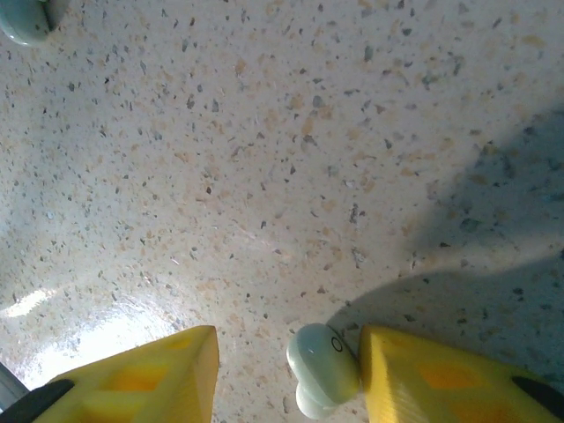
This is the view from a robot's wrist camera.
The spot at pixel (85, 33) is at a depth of 4.9 inches.
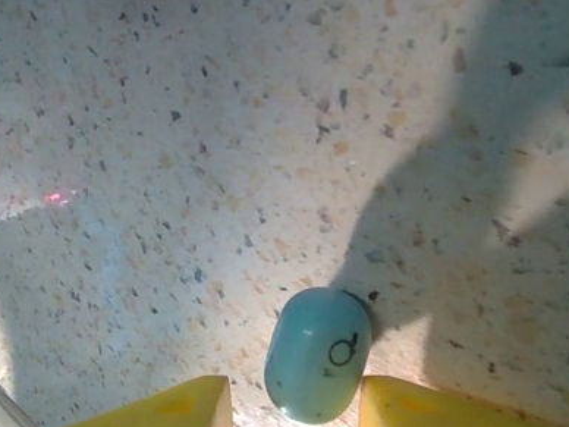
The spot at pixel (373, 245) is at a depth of 3.6 inches.
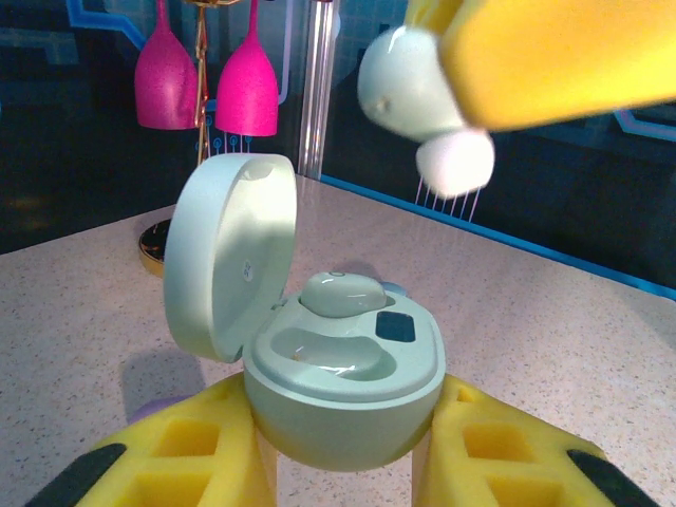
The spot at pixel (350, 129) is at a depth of 33.1 inches.
